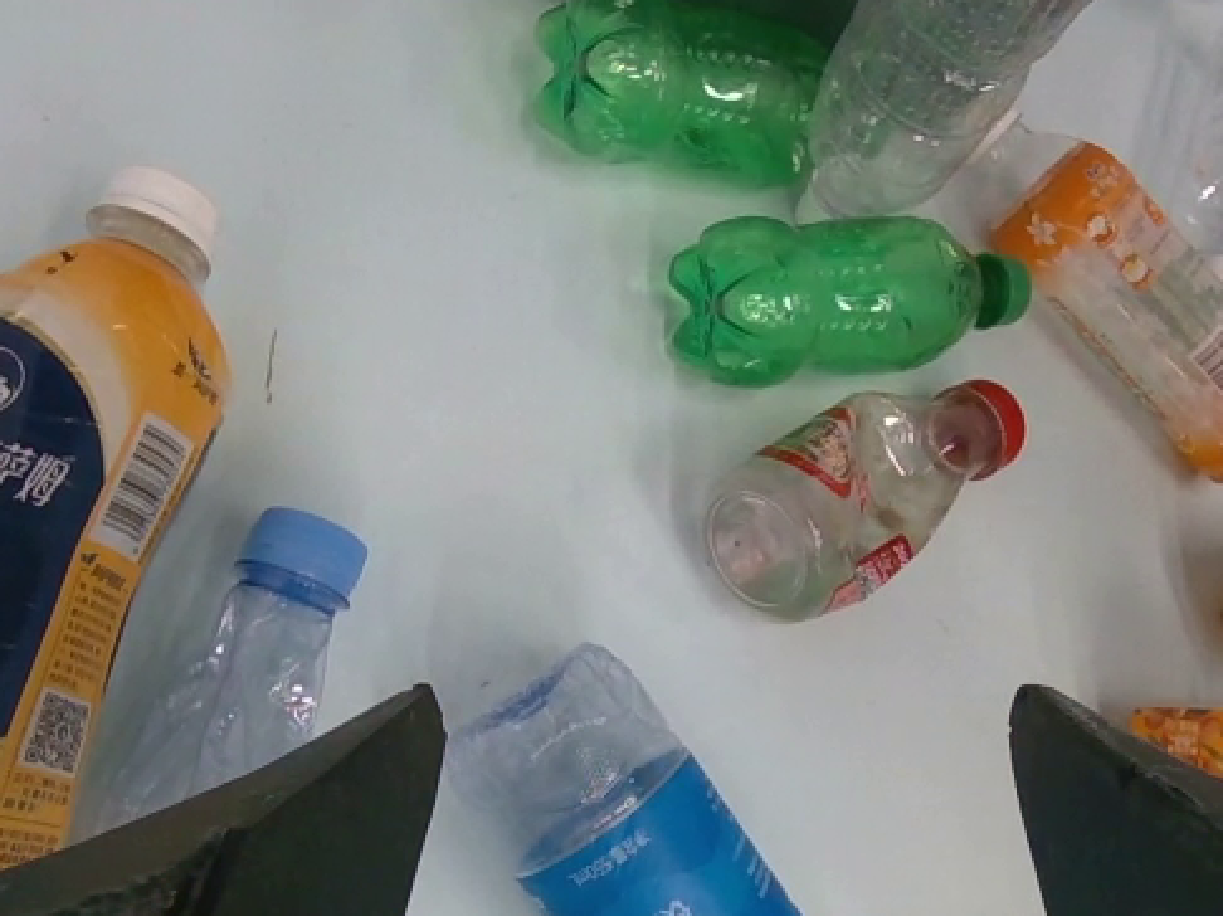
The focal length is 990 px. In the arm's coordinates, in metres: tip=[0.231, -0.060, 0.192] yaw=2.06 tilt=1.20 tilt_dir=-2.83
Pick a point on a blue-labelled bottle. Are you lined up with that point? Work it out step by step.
Blue-labelled bottle: at (665, 907)
Where the gripper would land if lowered vertically: (518, 786)
Error right in the image ≈ 0.040 m
Error up in the image ≈ -0.031 m
Image right, in the arm's axes = (cos(yaw), sin(yaw)) = (cos(2.06), sin(2.06)) = (-0.470, 0.883)
Image up, in the arm's axes = (-sin(yaw), cos(yaw)) = (-0.883, -0.470)
Move = error right · image right + error up · image up = 0.040 · (-0.470, 0.883) + (-0.031) · (-0.883, -0.470) = (0.009, 0.050) m
New position = tip + move = (0.231, -0.060) + (0.009, 0.050) = (0.240, -0.010) m
Distance to move = √(0.009² + 0.050²) = 0.051 m
Lined up (within 0.02 m)? 0.051 ≥ 0.02, so no
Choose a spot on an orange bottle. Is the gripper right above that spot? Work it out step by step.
Orange bottle: at (1118, 273)
Where the gripper would land if lowered vertically: (518, 786)
Error right in the image ≈ 0.252 m
Error up in the image ≈ 0.233 m
Image right, in the arm's axes = (cos(yaw), sin(yaw)) = (cos(2.06), sin(2.06)) = (-0.470, 0.883)
Image up, in the arm's axes = (-sin(yaw), cos(yaw)) = (-0.883, -0.470)
Move = error right · image right + error up · image up = 0.252 · (-0.470, 0.883) + 0.233 · (-0.883, -0.470) = (-0.324, 0.113) m
New position = tip + move = (0.231, -0.060) + (-0.324, 0.113) = (-0.093, 0.053) m
Distance to move = √((-0.324)² + 0.113²) = 0.343 m
Lined up (within 0.02 m)? 0.343 ≥ 0.02, so no
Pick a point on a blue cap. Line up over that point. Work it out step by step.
Blue cap: at (298, 542)
Where the gripper would land if lowered vertically: (518, 786)
Error right in the image ≈ -0.064 m
Error up in the image ≈ 0.068 m
Image right, in the arm's axes = (cos(yaw), sin(yaw)) = (cos(2.06), sin(2.06)) = (-0.470, 0.883)
Image up, in the arm's axes = (-sin(yaw), cos(yaw)) = (-0.883, -0.470)
Move = error right · image right + error up · image up = -0.064 · (-0.470, 0.883) + 0.068 · (-0.883, -0.470) = (-0.030, -0.088) m
New position = tip + move = (0.231, -0.060) + (-0.030, -0.088) = (0.201, -0.148) m
Distance to move = √((-0.030)² + (-0.088)²) = 0.093 m
Lined up to begin with (within 0.02 m)? 0.093 ≥ 0.02, so no
